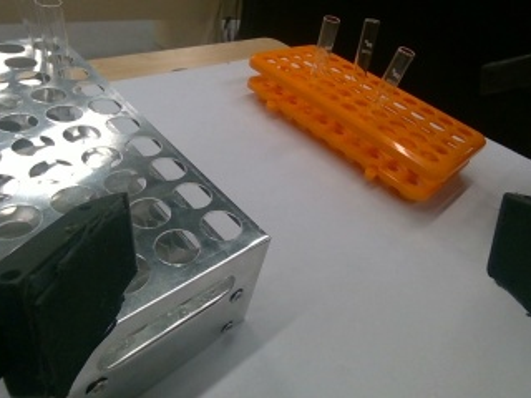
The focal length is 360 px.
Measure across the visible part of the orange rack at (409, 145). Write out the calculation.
True size ~ 24.0 cm
Edges: (250, 59), (455, 173)
Size in the image = sqrt((455 - 250)**2 + (173 - 59)**2) = 235 px
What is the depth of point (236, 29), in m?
1.811
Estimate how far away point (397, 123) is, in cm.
34.8
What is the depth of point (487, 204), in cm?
36.0
